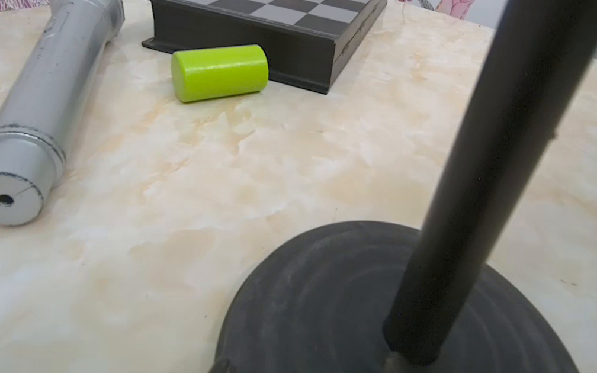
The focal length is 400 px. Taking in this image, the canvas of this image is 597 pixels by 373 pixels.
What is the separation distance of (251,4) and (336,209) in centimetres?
19.7

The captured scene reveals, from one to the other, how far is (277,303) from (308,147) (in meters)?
0.122

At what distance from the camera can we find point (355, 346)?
0.372 ft

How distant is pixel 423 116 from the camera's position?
10.98 inches

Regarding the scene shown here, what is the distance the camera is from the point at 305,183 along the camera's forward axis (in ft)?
0.675

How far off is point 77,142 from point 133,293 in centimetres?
10.3

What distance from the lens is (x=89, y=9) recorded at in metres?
0.264

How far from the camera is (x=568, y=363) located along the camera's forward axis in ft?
0.386

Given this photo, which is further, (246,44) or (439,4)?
(439,4)

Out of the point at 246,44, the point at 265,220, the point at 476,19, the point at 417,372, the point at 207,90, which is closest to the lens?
the point at 417,372

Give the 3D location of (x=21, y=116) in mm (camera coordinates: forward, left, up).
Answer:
(171, 117, 28)

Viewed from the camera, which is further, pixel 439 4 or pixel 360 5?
pixel 439 4

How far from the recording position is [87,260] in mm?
155

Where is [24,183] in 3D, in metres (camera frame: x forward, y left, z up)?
(0.154, 0.103, 0.002)

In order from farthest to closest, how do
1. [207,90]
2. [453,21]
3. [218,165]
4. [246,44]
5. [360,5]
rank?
[453,21] → [360,5] → [246,44] → [207,90] → [218,165]

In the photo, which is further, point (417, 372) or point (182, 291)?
point (182, 291)

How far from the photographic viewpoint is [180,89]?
0.245 m

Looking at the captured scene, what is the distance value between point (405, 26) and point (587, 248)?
327 millimetres

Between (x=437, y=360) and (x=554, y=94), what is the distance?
77mm

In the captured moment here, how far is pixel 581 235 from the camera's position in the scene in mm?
196

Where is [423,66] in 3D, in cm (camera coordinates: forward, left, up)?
(35.4, -11.4, 10.4)

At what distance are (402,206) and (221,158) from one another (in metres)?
0.097

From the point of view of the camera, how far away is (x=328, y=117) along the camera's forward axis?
26.2 centimetres
